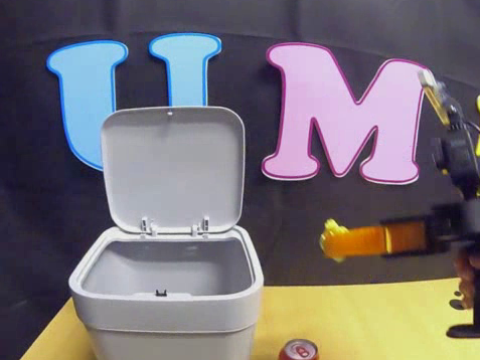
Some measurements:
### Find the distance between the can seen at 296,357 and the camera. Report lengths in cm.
43.0 centimetres

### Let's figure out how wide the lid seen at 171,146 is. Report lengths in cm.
19.5 centimetres

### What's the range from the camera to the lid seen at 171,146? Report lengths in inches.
16.2 inches

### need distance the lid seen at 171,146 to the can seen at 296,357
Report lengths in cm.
38.5 centimetres

